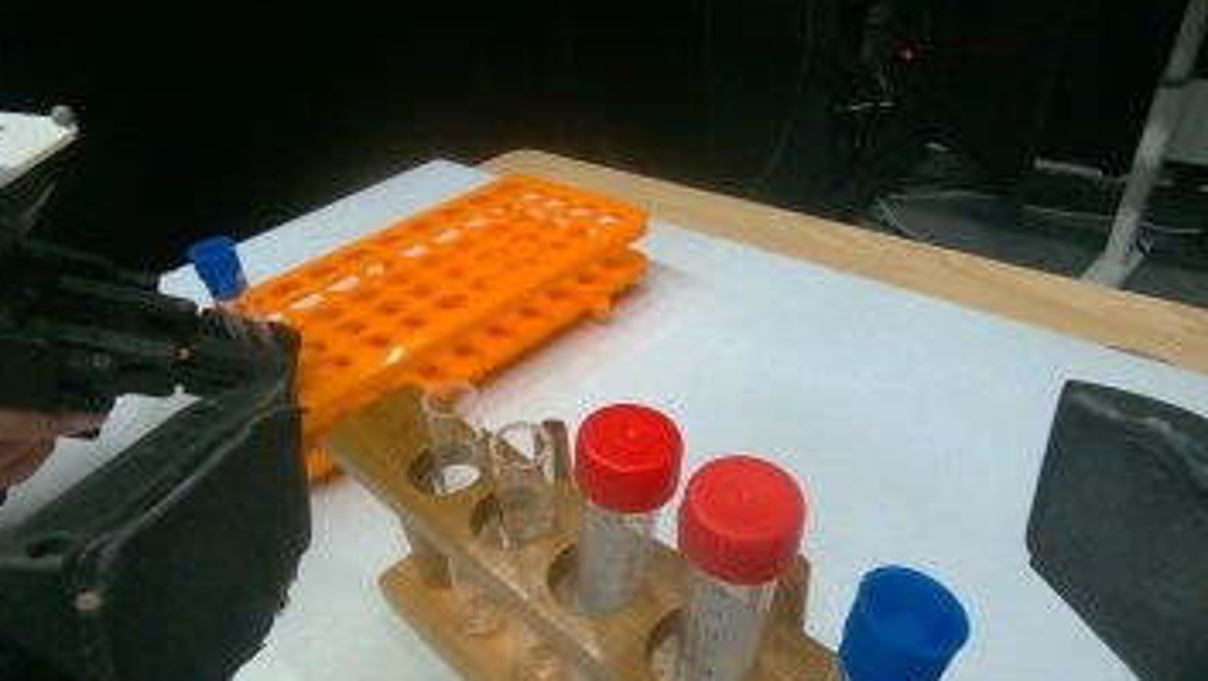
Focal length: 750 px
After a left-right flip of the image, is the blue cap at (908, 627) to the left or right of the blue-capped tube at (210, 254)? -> left
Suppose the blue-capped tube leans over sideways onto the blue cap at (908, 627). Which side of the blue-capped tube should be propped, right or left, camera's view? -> right
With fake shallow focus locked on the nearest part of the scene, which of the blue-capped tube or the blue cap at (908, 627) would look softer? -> the blue-capped tube
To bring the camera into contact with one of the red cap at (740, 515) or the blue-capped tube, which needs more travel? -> the blue-capped tube
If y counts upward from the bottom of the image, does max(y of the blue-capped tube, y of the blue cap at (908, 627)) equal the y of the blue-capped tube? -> yes
